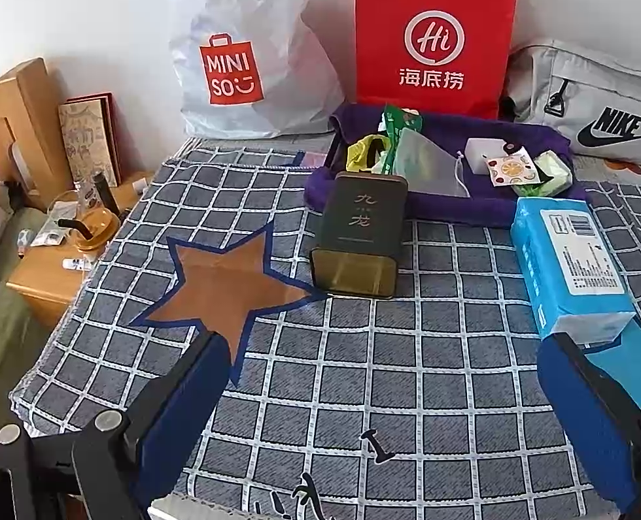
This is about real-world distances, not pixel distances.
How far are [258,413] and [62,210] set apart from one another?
0.74m

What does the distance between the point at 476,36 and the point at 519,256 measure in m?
0.32

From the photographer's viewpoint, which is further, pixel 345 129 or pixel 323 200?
pixel 345 129

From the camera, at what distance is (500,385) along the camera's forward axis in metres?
0.31

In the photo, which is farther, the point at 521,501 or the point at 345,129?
the point at 345,129

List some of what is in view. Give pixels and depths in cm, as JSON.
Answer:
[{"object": "checked cloth", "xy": [391, 360], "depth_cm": 34.2}]

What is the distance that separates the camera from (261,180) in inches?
20.82

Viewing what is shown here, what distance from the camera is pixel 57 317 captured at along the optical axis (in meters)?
0.69

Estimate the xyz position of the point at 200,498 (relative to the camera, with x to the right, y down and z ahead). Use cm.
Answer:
(-10.0, 18.5, 26.5)

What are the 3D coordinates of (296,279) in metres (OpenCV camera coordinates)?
(-0.025, 0.020, 0.411)

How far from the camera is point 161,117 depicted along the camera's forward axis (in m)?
0.79

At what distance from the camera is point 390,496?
0.26m

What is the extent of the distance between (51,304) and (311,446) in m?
0.63

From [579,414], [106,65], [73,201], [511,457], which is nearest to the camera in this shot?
[579,414]

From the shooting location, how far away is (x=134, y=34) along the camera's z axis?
0.65 metres

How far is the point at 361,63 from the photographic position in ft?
1.78

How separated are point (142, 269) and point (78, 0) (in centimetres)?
64.8

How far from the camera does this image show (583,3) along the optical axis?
1.553 feet
